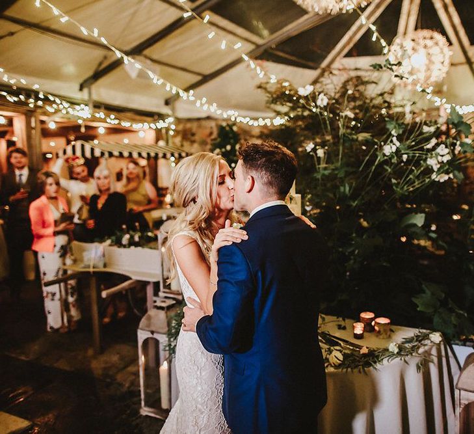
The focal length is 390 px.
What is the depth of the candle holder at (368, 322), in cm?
227.0
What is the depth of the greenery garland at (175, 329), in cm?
252.5
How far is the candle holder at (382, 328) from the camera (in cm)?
217.4
